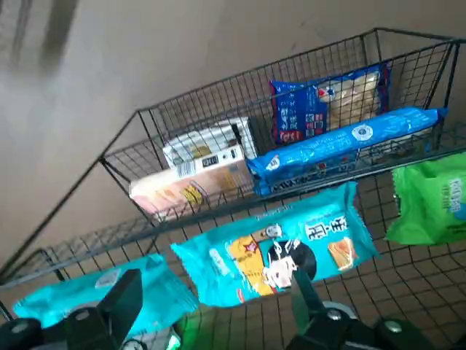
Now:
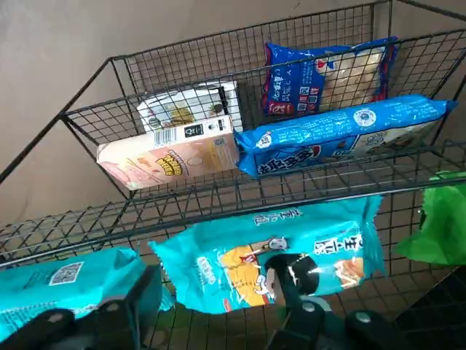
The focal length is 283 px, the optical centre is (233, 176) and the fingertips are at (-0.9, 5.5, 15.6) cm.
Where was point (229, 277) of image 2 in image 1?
[239, 268]
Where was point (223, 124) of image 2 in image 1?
[235, 153]
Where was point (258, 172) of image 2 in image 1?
[272, 193]
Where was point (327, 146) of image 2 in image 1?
[331, 162]
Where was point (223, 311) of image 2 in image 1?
[238, 302]
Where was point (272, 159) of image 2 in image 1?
[283, 179]
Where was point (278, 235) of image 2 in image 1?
[273, 223]
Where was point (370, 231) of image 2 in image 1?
[354, 217]
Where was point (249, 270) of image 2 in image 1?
[255, 261]
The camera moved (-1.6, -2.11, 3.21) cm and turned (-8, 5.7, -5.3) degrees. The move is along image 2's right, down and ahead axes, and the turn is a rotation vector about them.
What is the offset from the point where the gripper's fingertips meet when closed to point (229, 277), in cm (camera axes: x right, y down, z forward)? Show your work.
In image 1: (239, 268)
Lens distortion: small
Corrected for the turn = (239, 268) rotated by (8, -5.7, 5.3) degrees = (205, 225)
Disparity in y = 225 − 277 = -52 px
Pixels from centre = 225 − 176 = 49 px
Depth = (focal length × move down − pixels from centre × move ahead) ÷ disparity = (283 × (-2.11) − 49 × 3.21) ÷ (-52) = (-597.13 − 157.29) ÷ (-52) = -754.42 ÷ (-52) = 14.5 cm
Right of the camera = (x − centre x) × depth ÷ focal length = (229 − 233) × 14.5 ÷ 283 = -0.2 cm
Down from the camera = (y − centre y) × depth ÷ focal length = (277 − 176) × 14.5 ÷ 283 = 5.2 cm
Offset = (right, down, depth) − fingertips = (-0.2, 5.2, 14.5) − (-0.9, 5.5, 15.6) = (0.7, -0.3, -1.1) cm
Between the fingers? yes
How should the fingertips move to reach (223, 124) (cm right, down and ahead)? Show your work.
In image 1: (235, 153)
Lens distortion: small, but there's too little parallax to triangulate reliably
Depth by eye ≈ 30.3 cm
Right of the camera = (x − centre x) × depth ÷ focal length = (223 − 233) × 30.3 ÷ 283 = -1.1 cm
Down from the camera = (y − centre y) × depth ÷ focal length = (124 − 176) × 30.3 ÷ 283 = -5.6 cm
Offset = (right, down, depth) − fingertips = (-1.1, -5.6, 30.3) − (-0.9, 5.5, 15.6) = (-0.2, -11.1, 14.7) cm
Between the fingers? no
